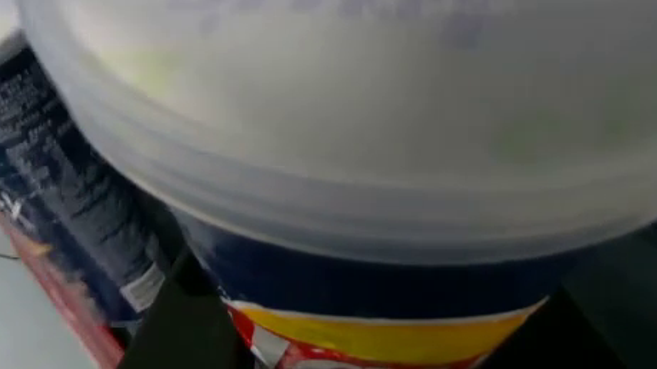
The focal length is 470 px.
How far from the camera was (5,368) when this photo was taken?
111.7 centimetres

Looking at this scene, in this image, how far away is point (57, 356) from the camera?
1121mm

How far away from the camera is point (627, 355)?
26.7 centimetres

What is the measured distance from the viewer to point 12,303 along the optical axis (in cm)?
120.2

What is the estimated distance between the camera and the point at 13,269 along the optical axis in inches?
49.40

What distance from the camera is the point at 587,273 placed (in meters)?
0.298
